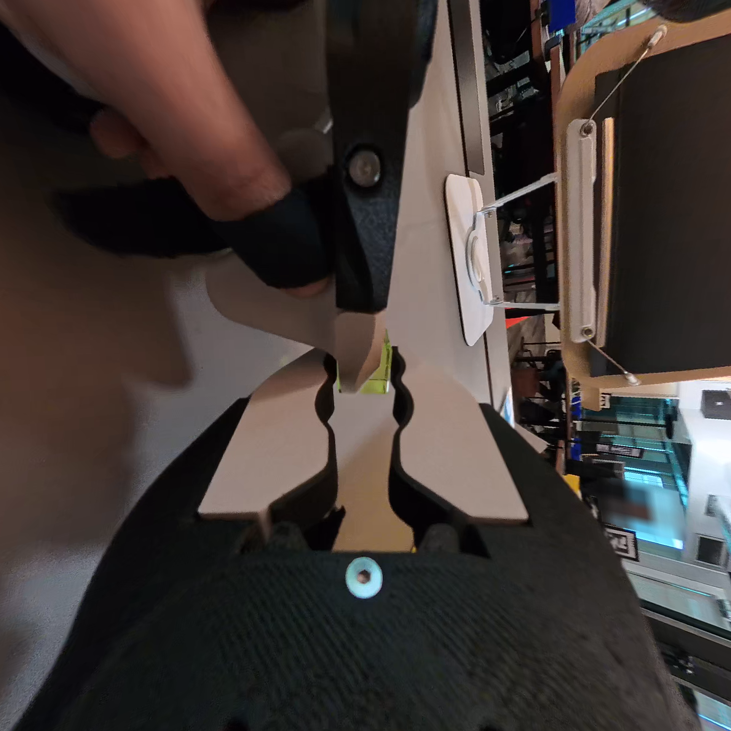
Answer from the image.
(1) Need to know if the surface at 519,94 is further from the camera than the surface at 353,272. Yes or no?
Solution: yes
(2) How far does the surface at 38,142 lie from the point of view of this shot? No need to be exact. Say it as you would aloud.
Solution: ten centimetres
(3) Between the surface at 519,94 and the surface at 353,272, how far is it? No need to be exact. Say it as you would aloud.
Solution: three hundred thirteen centimetres
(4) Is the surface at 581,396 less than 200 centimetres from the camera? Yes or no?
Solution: no
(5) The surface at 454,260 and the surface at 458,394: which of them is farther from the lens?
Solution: the surface at 454,260
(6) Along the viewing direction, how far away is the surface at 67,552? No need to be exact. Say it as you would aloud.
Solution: ten centimetres
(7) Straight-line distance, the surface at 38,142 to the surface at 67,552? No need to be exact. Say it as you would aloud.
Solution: thirteen centimetres
